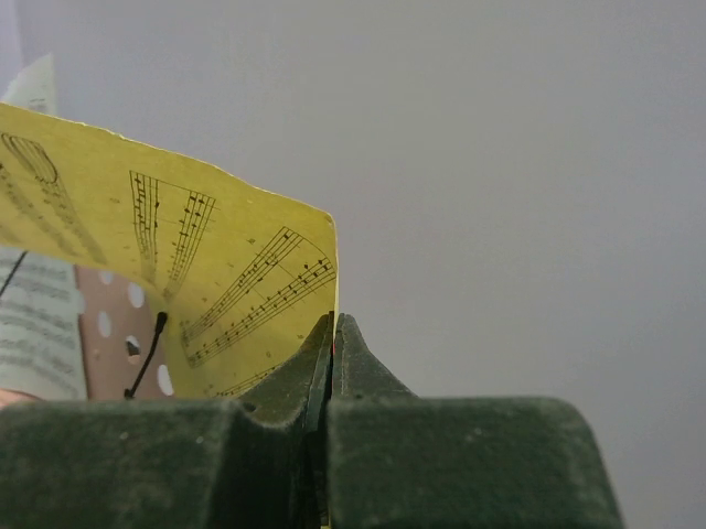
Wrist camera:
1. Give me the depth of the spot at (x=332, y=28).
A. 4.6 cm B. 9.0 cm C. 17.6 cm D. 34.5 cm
D
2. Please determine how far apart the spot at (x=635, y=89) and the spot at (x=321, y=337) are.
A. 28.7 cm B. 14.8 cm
A
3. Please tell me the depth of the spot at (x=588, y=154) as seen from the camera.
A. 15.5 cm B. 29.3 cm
B
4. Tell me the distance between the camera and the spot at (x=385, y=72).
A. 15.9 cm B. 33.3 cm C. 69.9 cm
B
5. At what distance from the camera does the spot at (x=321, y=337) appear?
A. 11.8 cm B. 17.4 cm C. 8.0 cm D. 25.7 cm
A
